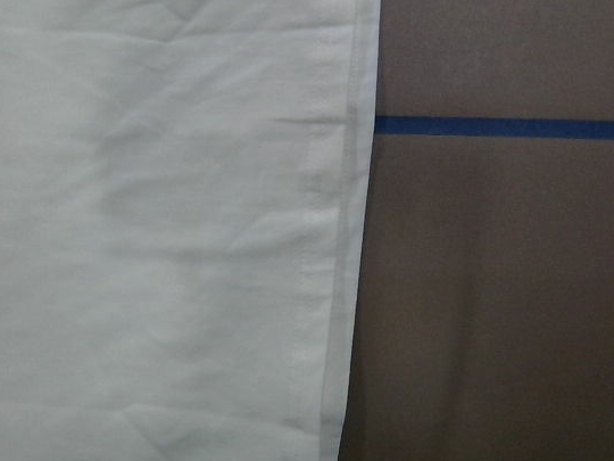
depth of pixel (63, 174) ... 303 mm
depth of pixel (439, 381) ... 281 mm
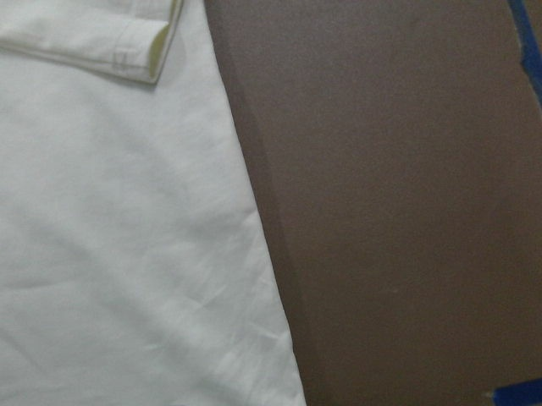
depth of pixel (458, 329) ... 169 mm
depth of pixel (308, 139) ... 181 mm
